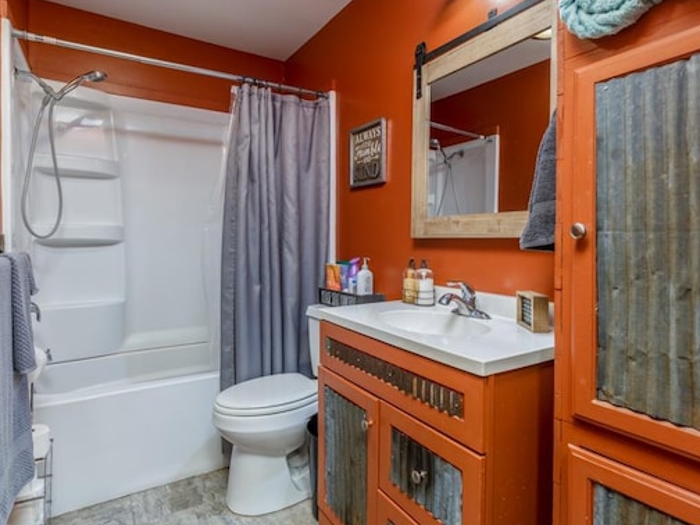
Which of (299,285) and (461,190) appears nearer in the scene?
(461,190)

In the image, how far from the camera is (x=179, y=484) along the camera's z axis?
2067mm

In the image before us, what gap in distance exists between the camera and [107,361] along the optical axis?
2440 millimetres

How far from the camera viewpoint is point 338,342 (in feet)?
4.59

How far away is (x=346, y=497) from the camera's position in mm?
1366

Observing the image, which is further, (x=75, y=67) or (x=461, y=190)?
(x=75, y=67)

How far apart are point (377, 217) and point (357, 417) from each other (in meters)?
1.01

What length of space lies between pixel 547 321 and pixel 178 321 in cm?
229

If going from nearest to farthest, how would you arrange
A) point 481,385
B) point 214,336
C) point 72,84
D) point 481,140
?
point 481,385, point 481,140, point 72,84, point 214,336

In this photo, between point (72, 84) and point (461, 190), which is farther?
point (72, 84)

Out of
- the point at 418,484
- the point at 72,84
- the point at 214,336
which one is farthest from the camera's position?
the point at 214,336

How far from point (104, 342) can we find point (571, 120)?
102 inches

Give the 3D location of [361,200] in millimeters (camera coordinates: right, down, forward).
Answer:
(63, -324, 2118)

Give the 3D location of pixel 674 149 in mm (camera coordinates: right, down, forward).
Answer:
(517, -181, 641)

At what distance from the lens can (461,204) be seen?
5.05 ft

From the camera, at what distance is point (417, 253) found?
5.79 feet

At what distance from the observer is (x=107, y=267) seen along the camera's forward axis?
2447 mm

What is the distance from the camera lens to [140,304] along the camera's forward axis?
2599 millimetres

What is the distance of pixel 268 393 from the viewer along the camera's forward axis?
184cm

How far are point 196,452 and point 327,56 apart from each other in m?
2.29

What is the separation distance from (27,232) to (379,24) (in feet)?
6.44

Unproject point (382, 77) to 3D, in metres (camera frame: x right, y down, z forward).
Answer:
(0.16, -0.89, 1.92)

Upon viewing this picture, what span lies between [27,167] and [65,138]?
422 mm
